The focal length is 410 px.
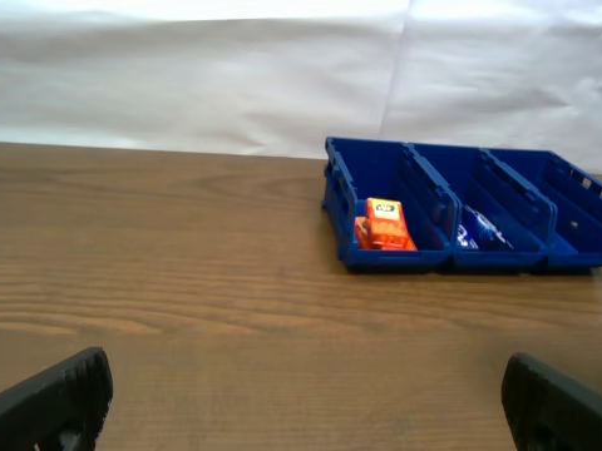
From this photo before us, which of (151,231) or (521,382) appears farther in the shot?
(151,231)

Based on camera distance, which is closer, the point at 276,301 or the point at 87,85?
the point at 276,301

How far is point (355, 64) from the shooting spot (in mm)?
553

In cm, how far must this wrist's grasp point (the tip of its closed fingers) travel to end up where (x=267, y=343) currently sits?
22.5

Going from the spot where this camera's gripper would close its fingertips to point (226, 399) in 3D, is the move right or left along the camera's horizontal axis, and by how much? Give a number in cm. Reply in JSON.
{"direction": "left", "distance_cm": 4.9}

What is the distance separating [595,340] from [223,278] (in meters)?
0.332

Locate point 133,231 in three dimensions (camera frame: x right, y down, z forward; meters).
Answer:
(-0.175, 0.006, 0.422)

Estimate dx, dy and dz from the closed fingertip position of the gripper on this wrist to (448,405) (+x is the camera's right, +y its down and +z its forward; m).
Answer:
(0.103, 0.090, 0.187)

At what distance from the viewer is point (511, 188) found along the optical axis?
17.33 inches

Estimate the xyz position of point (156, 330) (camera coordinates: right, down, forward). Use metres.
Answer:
(-0.112, 0.081, 0.313)

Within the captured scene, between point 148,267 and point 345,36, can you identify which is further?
point 345,36

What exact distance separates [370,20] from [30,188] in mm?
466

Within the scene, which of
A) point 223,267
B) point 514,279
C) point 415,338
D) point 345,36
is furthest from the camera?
point 345,36

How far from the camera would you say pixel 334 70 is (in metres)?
0.555

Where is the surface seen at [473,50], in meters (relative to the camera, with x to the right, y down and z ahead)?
(0.237, -0.241, 0.559)

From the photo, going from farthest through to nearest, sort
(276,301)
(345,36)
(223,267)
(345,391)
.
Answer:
(345,36) → (223,267) → (276,301) → (345,391)

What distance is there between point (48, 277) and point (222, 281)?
15.0cm

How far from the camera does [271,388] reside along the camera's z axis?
0.917ft

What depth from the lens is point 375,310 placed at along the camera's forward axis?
35.7 cm

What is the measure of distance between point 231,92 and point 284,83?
0.242 feet

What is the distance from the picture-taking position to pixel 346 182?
0.387 m

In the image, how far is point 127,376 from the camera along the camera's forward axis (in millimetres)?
276

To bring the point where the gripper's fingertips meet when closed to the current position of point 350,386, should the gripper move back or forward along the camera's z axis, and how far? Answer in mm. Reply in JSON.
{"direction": "forward", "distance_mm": 192}

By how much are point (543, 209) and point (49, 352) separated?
442 mm

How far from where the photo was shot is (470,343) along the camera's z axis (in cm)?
33.4

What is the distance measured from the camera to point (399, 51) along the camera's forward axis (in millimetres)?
549

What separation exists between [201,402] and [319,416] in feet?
0.255
